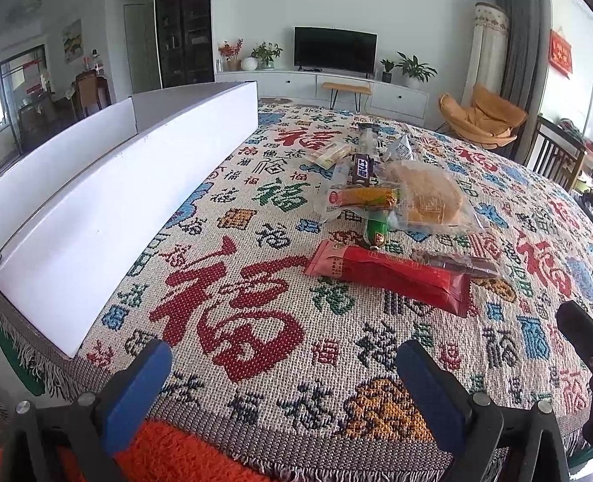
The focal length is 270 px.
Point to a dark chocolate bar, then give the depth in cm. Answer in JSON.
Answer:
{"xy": [363, 168], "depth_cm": 33.0}

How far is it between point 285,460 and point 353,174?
30.2 centimetres

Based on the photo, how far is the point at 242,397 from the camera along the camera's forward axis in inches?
5.54

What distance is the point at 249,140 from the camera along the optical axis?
0.448m

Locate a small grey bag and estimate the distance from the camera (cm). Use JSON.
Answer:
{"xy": [400, 148], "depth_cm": 38.7}

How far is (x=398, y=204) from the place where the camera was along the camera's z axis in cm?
24.3

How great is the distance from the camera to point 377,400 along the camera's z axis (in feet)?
0.465

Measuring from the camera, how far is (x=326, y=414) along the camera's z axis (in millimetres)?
135

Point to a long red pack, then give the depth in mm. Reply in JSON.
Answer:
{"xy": [391, 275], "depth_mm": 189}

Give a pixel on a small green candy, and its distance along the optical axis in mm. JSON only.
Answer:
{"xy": [377, 229], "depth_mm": 238}

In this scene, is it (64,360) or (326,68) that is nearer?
(64,360)

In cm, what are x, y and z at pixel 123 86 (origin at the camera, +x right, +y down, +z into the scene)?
(-264.9, -252.7, 301.7)

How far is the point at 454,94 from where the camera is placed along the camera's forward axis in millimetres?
2233

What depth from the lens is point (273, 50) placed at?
2.447 metres

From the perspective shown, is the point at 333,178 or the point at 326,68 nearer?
the point at 333,178

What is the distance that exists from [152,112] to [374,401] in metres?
0.634

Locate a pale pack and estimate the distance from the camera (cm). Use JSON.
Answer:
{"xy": [329, 154], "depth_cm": 37.3}

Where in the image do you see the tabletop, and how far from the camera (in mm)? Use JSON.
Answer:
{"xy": [234, 312], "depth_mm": 188}

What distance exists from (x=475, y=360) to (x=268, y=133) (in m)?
0.472

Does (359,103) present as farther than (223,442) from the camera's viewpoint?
Yes

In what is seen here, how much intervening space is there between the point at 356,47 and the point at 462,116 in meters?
1.354

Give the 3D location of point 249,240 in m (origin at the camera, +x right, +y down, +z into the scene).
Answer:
(-0.044, -0.001, 0.249)

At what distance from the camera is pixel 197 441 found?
0.366 feet
